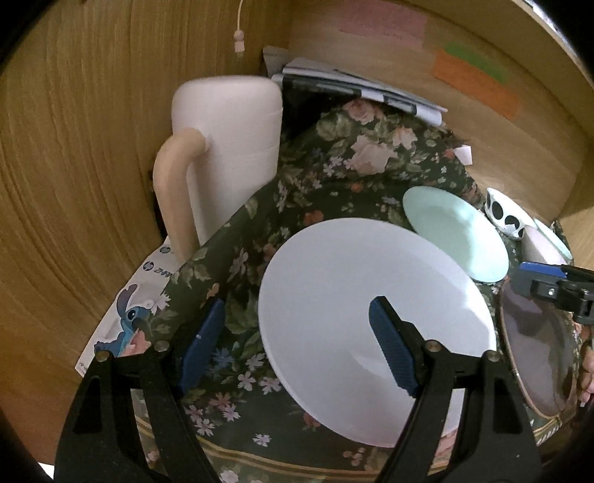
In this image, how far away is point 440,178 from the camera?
0.910 ft

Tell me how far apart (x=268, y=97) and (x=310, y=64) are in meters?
0.196

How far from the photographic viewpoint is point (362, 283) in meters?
0.177

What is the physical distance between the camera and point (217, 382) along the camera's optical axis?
0.399 ft

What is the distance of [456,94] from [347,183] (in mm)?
292

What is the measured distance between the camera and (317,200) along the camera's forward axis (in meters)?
0.263

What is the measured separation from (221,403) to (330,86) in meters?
0.293

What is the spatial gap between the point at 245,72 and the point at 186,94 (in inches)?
4.89

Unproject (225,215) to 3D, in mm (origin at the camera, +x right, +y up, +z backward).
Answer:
(-51, 17, -158)

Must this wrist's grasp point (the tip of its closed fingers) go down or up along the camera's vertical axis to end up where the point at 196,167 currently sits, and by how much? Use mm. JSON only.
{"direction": "up", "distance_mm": 81}

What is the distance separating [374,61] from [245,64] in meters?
0.243

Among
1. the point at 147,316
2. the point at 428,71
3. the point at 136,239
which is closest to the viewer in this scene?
the point at 147,316

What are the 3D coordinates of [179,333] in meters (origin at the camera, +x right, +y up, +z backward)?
(-0.047, -0.037, -0.077)

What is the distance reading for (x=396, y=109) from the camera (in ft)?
0.759

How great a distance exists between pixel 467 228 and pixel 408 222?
120 mm

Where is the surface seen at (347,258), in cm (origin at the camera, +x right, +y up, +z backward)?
(4.2, -1.6, -18.5)

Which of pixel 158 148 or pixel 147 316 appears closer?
pixel 147 316

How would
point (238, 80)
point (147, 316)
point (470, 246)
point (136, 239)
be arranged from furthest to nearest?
1. point (470, 246)
2. point (136, 239)
3. point (238, 80)
4. point (147, 316)

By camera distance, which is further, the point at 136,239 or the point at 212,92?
the point at 136,239

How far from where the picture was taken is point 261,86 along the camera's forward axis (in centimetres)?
12.0

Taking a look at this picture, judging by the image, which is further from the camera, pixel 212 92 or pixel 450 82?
pixel 450 82

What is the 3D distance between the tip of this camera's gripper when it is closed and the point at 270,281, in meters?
0.022

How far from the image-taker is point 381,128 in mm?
237

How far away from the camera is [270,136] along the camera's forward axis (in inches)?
5.60

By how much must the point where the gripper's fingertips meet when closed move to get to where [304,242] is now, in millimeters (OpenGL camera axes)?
(6, 33, -47)

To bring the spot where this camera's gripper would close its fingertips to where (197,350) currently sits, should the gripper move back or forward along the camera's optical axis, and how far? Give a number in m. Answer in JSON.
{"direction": "back", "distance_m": 0.056}

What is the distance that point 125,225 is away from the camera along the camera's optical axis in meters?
0.125
